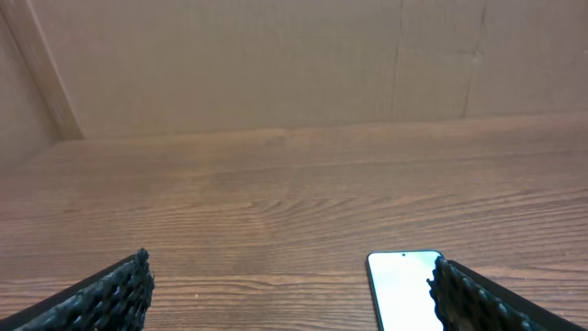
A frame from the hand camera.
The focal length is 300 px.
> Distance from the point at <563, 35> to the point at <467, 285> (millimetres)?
approx. 678 millimetres
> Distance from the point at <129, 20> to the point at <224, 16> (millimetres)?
approx. 178 millimetres
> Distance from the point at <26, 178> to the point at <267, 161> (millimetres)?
approx. 441 millimetres
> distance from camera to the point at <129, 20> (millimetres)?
approx. 542 millimetres
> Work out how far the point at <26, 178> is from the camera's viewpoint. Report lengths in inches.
approx. 21.0 inches
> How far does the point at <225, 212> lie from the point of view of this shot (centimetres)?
approx. 39.9 centimetres
